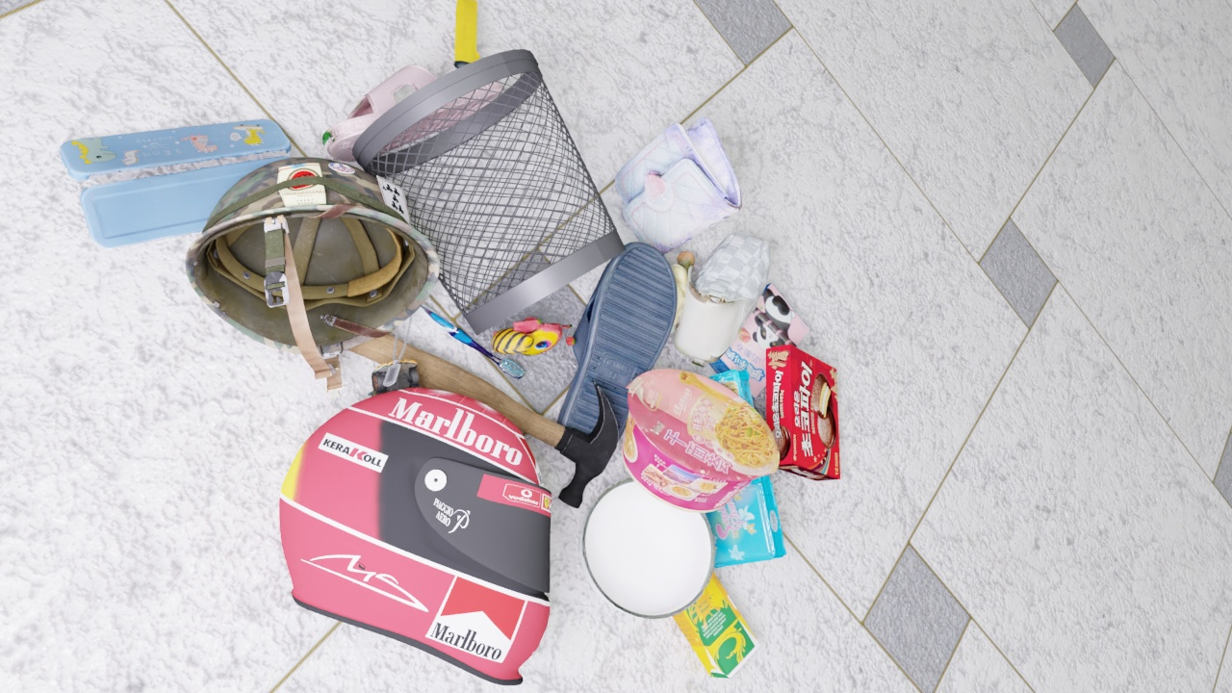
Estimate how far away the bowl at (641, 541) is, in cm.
98.5
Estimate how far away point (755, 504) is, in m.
1.05
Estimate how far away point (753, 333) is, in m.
1.17
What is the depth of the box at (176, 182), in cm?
87.7
